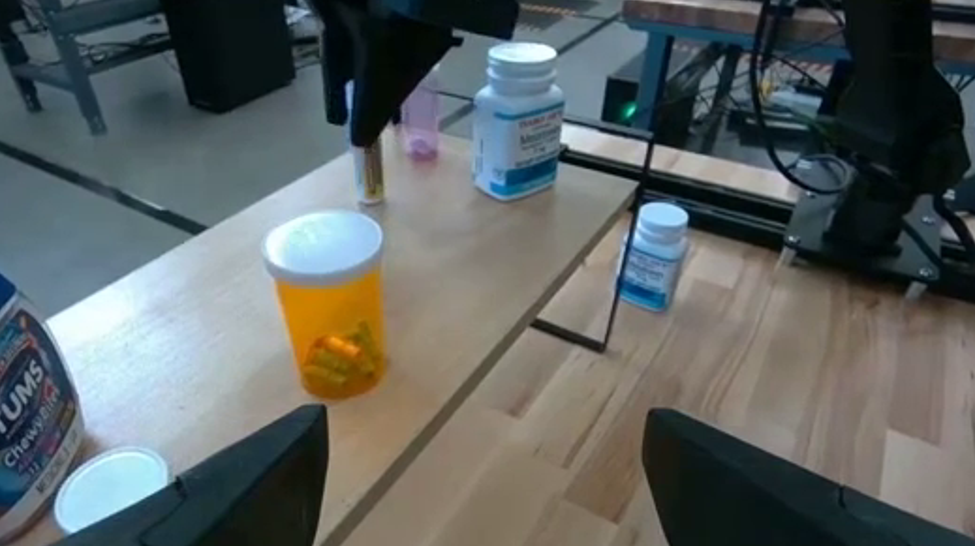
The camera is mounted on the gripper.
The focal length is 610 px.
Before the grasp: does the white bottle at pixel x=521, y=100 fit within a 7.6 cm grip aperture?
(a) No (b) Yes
(b) Yes

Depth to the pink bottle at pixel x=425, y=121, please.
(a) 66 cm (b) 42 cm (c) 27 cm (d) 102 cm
(b) 42 cm

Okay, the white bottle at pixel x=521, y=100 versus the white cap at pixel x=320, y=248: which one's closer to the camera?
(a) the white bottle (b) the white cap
(b) the white cap

